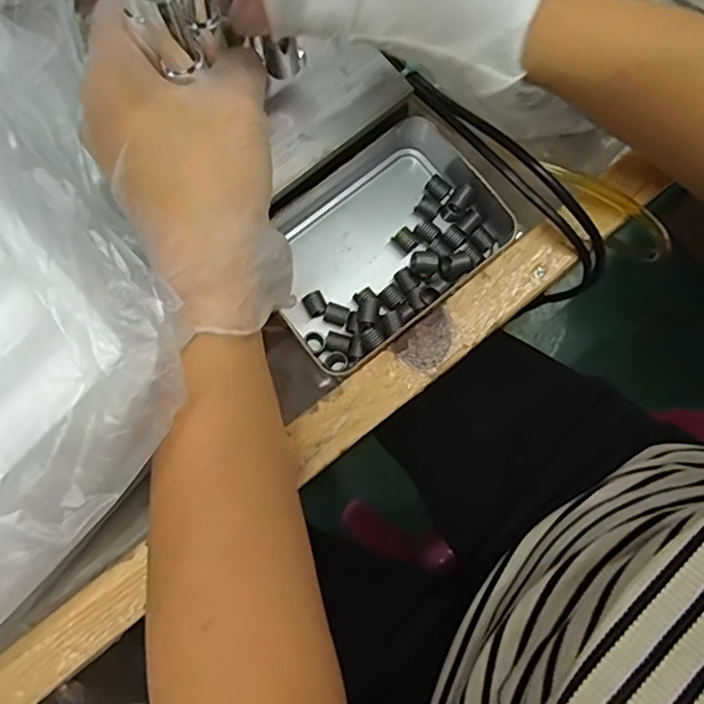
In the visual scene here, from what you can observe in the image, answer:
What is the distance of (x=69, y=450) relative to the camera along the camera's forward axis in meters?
0.191

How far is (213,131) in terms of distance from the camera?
0.719ft

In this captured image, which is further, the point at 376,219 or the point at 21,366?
the point at 376,219

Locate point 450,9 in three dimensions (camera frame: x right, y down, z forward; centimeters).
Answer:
(3.8, -13.2, 22.6)

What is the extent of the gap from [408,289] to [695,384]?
0.862 meters

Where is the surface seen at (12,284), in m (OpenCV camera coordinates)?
(-0.119, -0.024, 0.205)

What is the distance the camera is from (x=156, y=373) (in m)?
0.194

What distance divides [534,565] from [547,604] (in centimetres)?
3.1

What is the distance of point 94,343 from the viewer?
0.186 meters

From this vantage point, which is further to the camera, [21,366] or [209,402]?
[209,402]

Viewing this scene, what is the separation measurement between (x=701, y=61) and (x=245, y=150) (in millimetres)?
191

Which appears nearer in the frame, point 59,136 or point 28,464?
point 28,464

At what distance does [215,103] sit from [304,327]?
0.134 m

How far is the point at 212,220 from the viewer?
8.47 inches

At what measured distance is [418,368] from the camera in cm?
30.5

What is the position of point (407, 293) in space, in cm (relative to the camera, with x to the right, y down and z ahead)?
(3.1, -3.2, 32.5)

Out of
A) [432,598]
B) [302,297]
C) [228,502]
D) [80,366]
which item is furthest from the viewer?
[432,598]

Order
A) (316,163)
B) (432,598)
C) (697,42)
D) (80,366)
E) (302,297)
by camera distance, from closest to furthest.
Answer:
1. (80,366)
2. (697,42)
3. (316,163)
4. (302,297)
5. (432,598)

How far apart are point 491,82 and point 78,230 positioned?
0.175 meters

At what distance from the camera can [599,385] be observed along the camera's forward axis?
1.577ft

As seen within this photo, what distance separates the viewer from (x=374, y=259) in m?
0.335

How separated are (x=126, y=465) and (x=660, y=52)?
0.264 metres

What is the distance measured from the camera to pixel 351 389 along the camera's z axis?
0.302 m
